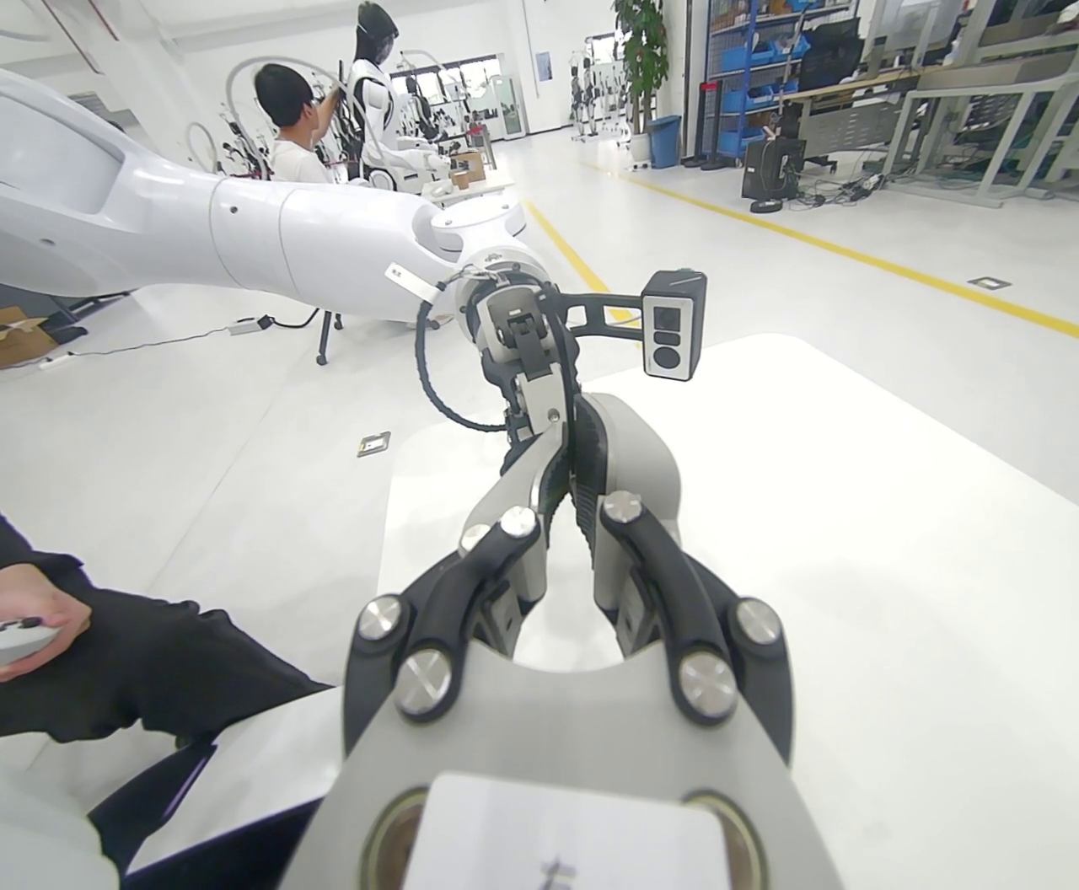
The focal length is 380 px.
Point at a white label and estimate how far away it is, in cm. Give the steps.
Pixel: (485, 833)
Opposite edges: (419, 831), (722, 831)
Apparent size = 722 − 419 = 303 px
Physical size ≈ 3.6 cm
Distance from the camera = focal length × physical size / apparent size = 380 × 3.6 / 303 = 4.5 cm
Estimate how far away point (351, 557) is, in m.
1.19
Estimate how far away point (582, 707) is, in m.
0.06
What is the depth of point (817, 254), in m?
2.34
